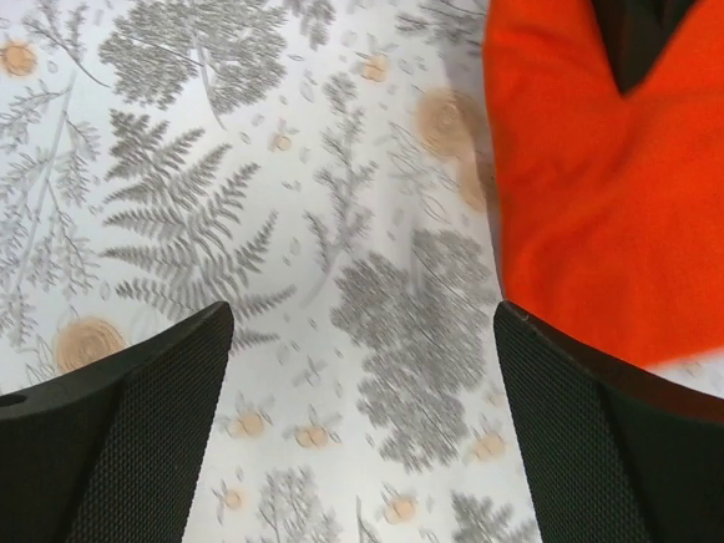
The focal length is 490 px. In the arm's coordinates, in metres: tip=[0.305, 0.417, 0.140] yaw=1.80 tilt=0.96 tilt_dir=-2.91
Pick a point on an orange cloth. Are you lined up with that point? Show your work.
Orange cloth: pixel (633, 193)
Going straight down, the gripper lands at: (365, 303)
Offset right in the picture ≈ 0.143 m
Offset up in the picture ≈ 0.059 m
Picture right, in the arm's axes = (cos(yaw), sin(yaw)) = (cos(1.80), sin(1.80)) = (-0.227, 0.974)
Picture up, in the arm's axes = (-sin(yaw), cos(yaw)) = (-0.974, -0.227)
Move = offset right × picture right + offset up × picture up = 0.143 × (-0.227, 0.974) + 0.059 × (-0.974, -0.227) = (-0.090, 0.126) m
Target = tip + move = (0.305, 0.417) + (-0.090, 0.126) = (0.215, 0.543) m
Distance to move = √((-0.090)² + 0.126²) = 0.155 m
Lined up (within 0.02 m)? 0.155 ≥ 0.02, so no
